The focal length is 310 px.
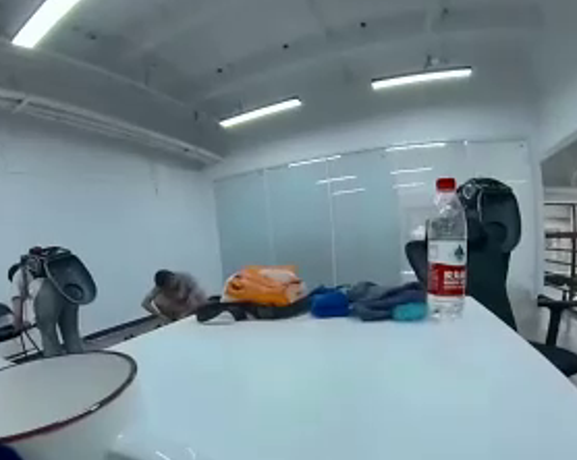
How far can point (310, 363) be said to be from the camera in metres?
0.36

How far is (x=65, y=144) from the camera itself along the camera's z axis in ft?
11.75

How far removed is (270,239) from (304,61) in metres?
2.92

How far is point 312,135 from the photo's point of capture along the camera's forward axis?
18.483 feet

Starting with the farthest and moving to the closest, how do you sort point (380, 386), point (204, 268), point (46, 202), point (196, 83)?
point (204, 268) → point (196, 83) → point (46, 202) → point (380, 386)

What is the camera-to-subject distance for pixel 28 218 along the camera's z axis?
2956 millimetres

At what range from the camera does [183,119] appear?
5317 mm

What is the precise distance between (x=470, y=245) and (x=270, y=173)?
447.6cm

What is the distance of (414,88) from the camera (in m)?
5.16

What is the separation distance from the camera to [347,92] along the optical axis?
5478mm

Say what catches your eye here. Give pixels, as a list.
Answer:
- cup [28, 413]

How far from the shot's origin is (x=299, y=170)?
5.64 m

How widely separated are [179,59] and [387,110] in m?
3.23

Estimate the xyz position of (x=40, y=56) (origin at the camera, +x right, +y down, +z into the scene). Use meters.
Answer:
(-2.644, -2.226, 2.915)

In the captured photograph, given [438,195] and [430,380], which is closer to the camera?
[430,380]

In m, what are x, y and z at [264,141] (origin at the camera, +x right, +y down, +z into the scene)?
(-0.404, -1.618, 5.925)

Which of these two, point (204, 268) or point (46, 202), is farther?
point (204, 268)

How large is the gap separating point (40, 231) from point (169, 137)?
8.178 ft
